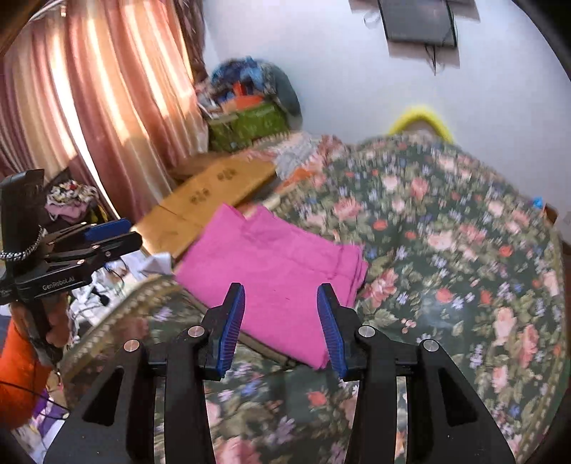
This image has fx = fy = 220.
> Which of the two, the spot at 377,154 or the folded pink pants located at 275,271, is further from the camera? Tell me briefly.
The spot at 377,154 is further away.
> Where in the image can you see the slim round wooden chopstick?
I'd need a view that shows the slim round wooden chopstick, and this one doesn't.
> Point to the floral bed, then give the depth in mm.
446,250, 257 mm
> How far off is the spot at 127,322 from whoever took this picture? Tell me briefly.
281 mm from the camera.
